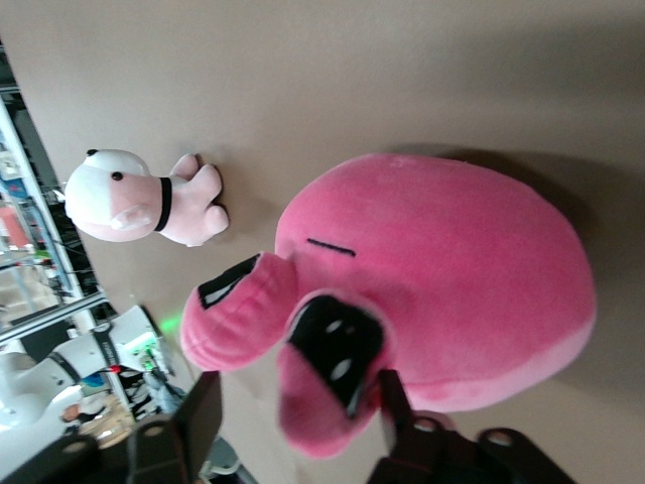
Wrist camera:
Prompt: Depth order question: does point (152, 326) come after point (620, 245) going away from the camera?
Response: Yep.

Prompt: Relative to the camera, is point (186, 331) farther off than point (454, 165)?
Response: Nope.

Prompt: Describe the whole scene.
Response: Two plush toys lie on a plain beige surface, a big bright pink one with black patches and a small pale pink-and-white one with a black band around its neck. Dark gripper fingers reach in from the bottom edge. At the left, a white robot arm and a cluttered background are visible, along with a green glow on the surface.

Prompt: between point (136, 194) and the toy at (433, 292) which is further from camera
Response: point (136, 194)

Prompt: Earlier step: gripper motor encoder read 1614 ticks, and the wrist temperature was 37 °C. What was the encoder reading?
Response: The gripper motor encoder read 1614 ticks.

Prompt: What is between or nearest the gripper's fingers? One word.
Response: Plush

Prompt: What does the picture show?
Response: A robot gripper is close to a large bright pink plush toy on a beige surface, with a smaller pale pink-and-white plush animal nearby.

